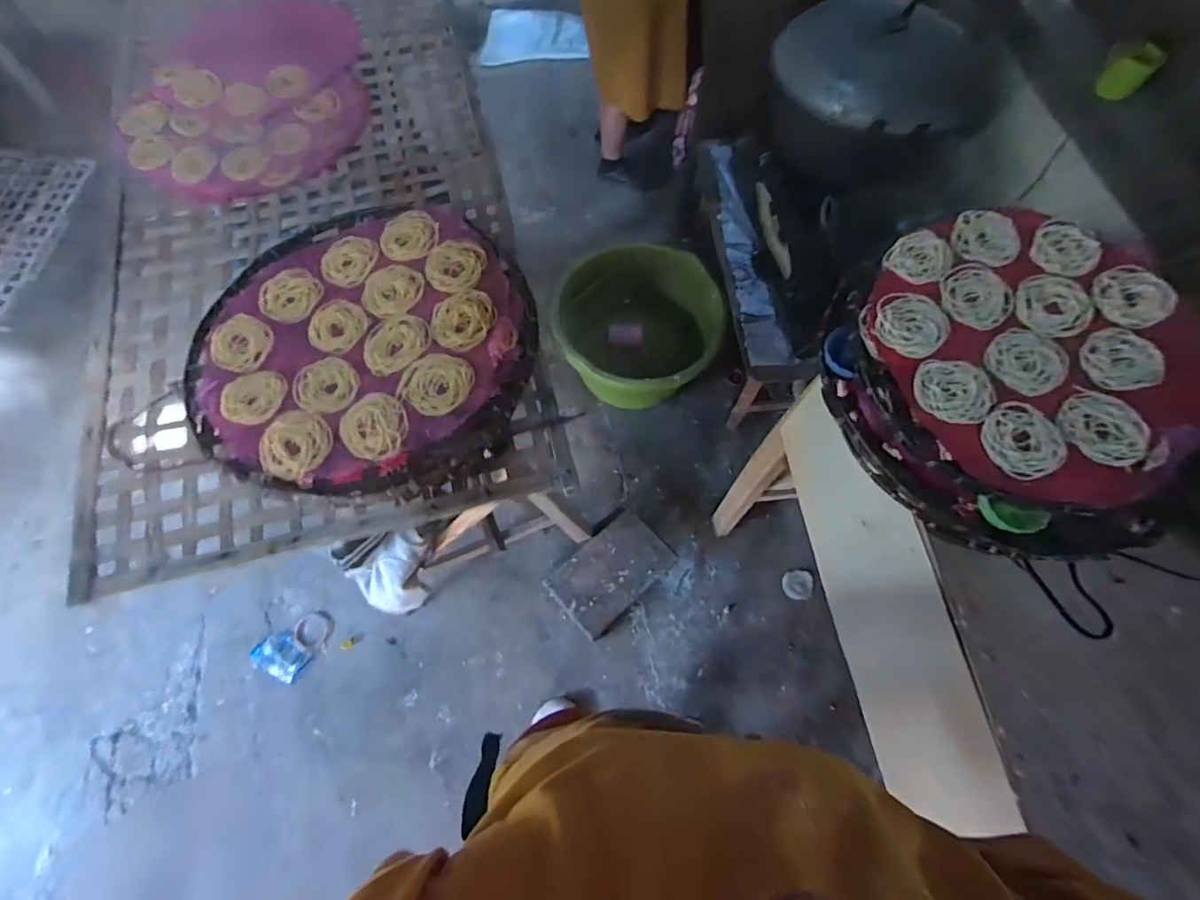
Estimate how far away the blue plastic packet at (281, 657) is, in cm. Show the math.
Edge pixels: (261, 640), (298, 679)
Physical size ≈ 14.2 cm
Apparent size = √((298 − 261)² + (679 − 640)²) = 54 px
Focal length ≈ 520 px
Distance from the camera = focal length × physical size ÷ apparent size = 520 × 14.2 ÷ 54 = 136.7 cm
